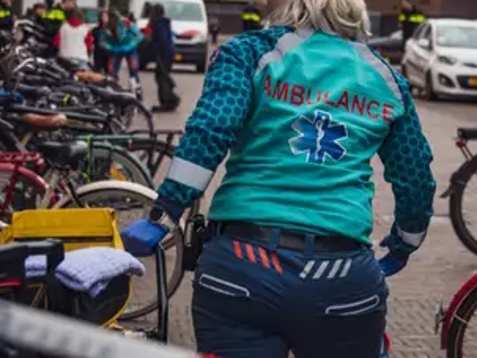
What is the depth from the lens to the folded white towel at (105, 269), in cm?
377.7
